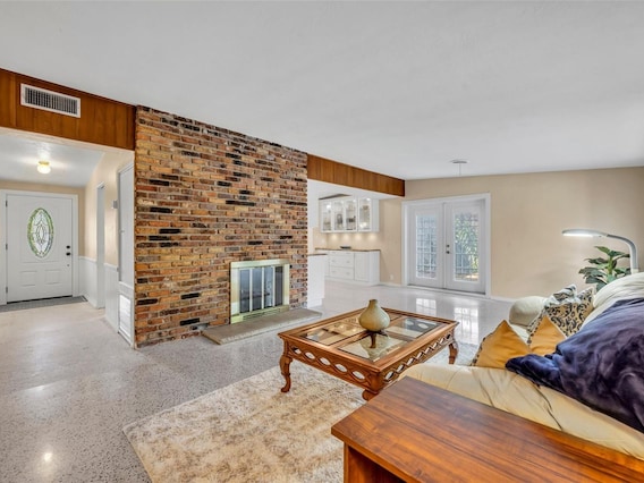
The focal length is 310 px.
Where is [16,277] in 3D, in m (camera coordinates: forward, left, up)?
(5.37, 5.24, -0.61)

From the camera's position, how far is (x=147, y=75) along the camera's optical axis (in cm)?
238

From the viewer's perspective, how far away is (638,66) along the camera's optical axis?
199cm

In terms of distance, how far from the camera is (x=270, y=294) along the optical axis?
167 inches

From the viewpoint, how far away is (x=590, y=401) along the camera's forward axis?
0.86 meters

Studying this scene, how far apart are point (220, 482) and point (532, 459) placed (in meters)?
1.33

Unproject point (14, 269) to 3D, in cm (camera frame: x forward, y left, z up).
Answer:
(535, 525, -47)

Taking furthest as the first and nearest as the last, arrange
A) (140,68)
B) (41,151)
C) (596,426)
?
(41,151) → (140,68) → (596,426)

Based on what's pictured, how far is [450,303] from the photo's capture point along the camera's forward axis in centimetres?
519

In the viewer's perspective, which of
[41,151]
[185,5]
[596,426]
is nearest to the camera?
[596,426]

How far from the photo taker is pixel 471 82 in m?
2.30

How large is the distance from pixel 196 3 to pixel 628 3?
2147 mm

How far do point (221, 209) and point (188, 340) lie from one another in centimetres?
150

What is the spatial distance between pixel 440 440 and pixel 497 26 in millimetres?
2039

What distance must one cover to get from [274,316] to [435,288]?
152 inches

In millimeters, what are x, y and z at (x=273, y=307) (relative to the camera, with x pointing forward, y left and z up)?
(4254, 659, -909)

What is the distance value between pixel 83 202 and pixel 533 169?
8.12m

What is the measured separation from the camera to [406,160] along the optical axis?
15.7 feet

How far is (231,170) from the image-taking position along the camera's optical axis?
12.3ft

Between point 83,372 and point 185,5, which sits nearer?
point 185,5

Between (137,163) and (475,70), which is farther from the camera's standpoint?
(137,163)

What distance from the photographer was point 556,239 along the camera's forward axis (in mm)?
4995

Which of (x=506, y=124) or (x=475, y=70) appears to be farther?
(x=506, y=124)
